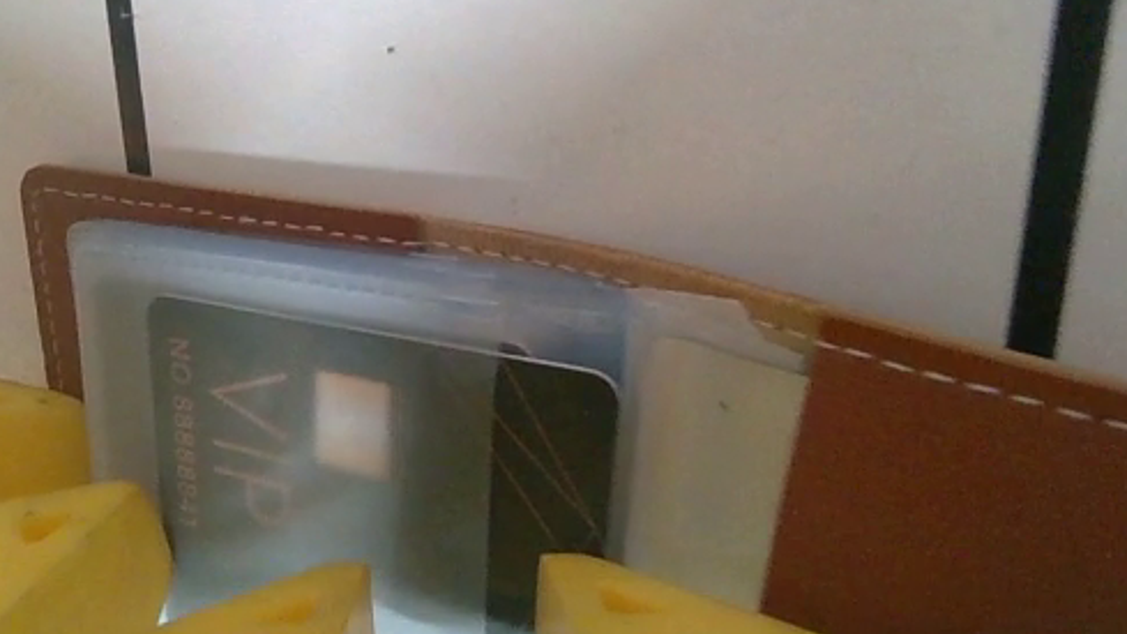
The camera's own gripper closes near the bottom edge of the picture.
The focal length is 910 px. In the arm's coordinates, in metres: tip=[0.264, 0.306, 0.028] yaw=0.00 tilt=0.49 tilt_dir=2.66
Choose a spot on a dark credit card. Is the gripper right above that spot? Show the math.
Dark credit card: pixel (390, 436)
Spot straight below the gripper: (481, 574)
Gap right in the image ≈ -0.010 m
Gap up in the image ≈ 0.014 m
Image right, in the arm's axes = (cos(yaw), sin(yaw)) = (cos(0.00), sin(0.00)) = (1.000, 0.000)
Image up, in the arm's axes = (-sin(yaw), cos(yaw)) = (0.000, 1.000)
Move = gap right × image right + gap up × image up = -0.010 × (1.000, 0.000) + 0.014 × (0.000, 1.000) = (-0.010, 0.014) m
Goal = tip + move = (0.264, 0.306) + (-0.010, 0.014) = (0.254, 0.320) m
Length of the move = √((-0.010)² + 0.014²) = 0.017 m
Lined up (within 0.02 m)? 0.017 < 0.02, so yes
